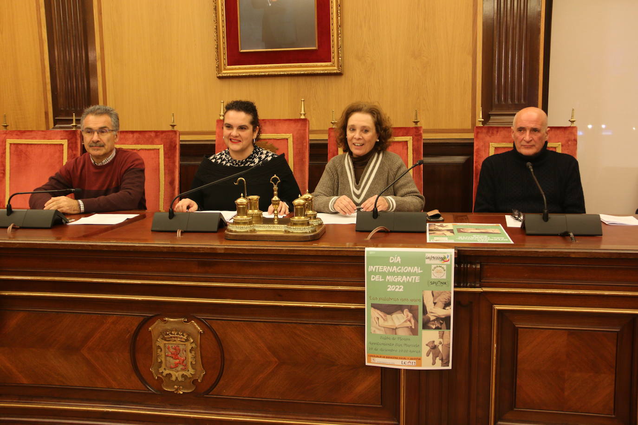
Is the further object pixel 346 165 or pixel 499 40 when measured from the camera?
pixel 499 40

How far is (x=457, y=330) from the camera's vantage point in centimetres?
144

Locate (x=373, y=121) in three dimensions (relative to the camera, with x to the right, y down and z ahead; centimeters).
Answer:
(25, -43, 243)

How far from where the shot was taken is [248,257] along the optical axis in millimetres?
1497

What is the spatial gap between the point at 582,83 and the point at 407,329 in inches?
116

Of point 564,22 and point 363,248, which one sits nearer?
point 363,248

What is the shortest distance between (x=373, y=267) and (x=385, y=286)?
2.5 inches

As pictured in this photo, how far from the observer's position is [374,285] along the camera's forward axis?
1.44m

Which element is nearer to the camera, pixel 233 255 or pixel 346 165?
pixel 233 255

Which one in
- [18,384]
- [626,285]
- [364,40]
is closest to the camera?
[626,285]

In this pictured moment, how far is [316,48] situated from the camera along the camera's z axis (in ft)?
11.8

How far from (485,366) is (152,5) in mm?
3478

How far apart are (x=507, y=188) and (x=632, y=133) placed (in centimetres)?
175

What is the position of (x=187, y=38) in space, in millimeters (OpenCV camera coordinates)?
(-960, -1272, 3760)

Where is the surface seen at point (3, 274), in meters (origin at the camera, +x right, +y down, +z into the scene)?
(-1.01, 0.20, 1.64)

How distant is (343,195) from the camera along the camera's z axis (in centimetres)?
242

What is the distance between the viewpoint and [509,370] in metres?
1.43

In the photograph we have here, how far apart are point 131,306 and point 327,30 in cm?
259

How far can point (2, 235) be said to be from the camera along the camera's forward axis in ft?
5.51

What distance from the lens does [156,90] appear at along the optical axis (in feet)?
12.6

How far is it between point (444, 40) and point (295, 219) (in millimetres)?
2435

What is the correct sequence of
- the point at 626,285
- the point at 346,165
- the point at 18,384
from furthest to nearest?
the point at 346,165, the point at 18,384, the point at 626,285

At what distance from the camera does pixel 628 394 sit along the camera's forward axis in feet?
4.57
